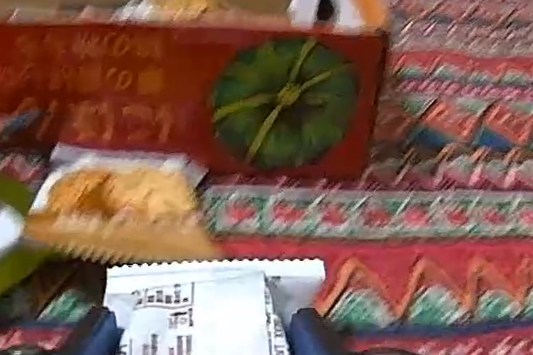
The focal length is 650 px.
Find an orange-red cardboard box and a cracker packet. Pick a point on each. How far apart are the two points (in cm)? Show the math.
Orange-red cardboard box: at (277, 90), depth ≈ 25.0 cm
Cracker packet: at (117, 208), depth ≈ 21.4 cm
Offset across the image ≈ 7.2 cm
Depth offset = 25.0 - 21.4 = 3.6 cm
Total distance = √(offset across the image² + depth offset²) = √(7.2² + 3.6²) = 8.0 cm
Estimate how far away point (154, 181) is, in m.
0.232
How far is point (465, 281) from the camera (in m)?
0.217
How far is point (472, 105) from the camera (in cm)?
34.6
